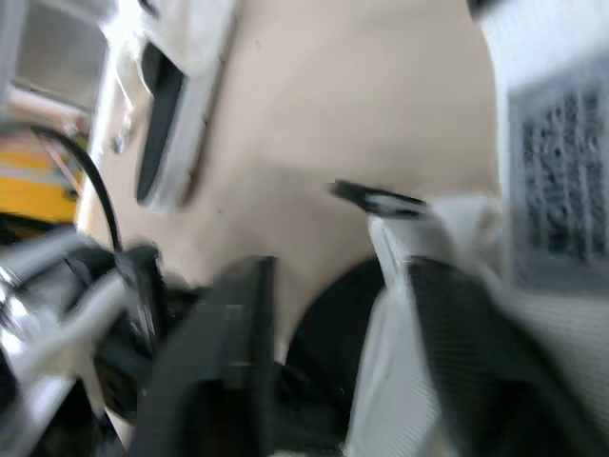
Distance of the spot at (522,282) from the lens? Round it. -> about 8 cm
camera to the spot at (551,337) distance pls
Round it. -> about 7 cm
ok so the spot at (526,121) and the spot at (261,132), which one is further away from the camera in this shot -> the spot at (261,132)
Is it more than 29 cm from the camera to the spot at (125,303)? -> no
